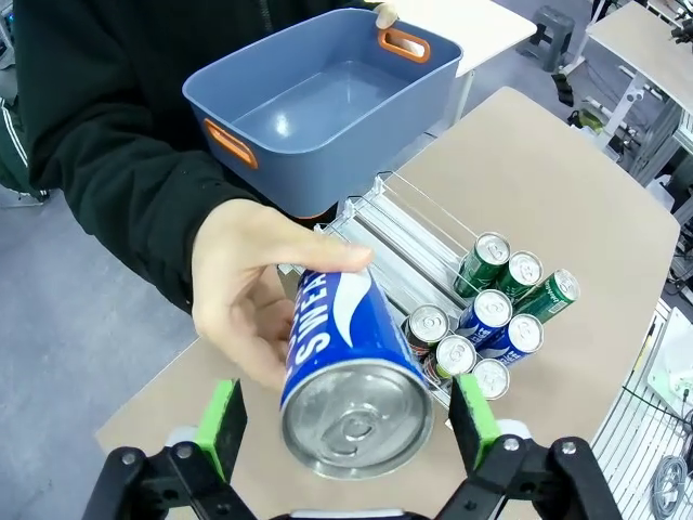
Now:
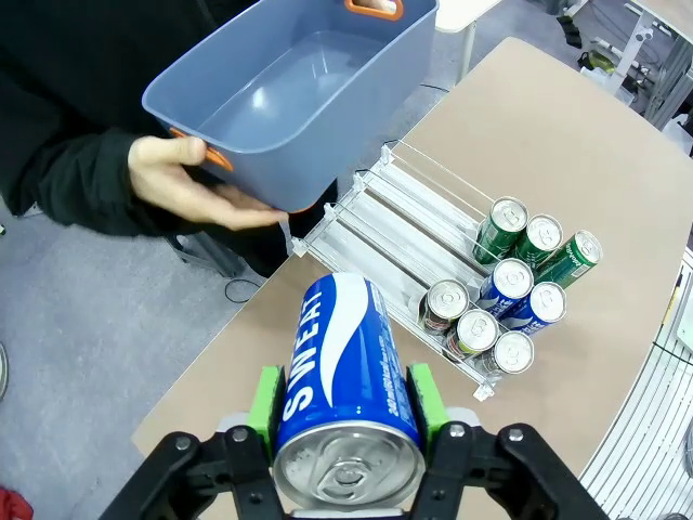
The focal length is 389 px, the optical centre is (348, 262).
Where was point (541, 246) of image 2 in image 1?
[522, 280]
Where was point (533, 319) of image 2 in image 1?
[510, 349]
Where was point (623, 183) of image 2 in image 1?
[602, 232]
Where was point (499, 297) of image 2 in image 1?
[478, 325]
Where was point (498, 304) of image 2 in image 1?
[476, 333]
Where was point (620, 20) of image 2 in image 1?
[613, 81]
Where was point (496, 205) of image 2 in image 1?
[480, 239]
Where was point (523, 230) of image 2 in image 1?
[505, 264]
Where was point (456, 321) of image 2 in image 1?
[435, 345]
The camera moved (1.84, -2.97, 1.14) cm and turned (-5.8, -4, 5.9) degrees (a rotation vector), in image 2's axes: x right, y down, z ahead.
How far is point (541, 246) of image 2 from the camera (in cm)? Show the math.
In image 1: (522, 280)
Lens distortion: too large to triangulate
Depth by eye ≈ 46.1 cm
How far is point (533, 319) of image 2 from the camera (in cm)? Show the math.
In image 1: (510, 349)
Lens distortion: too large to triangulate
Depth by eye ≈ 44.4 cm
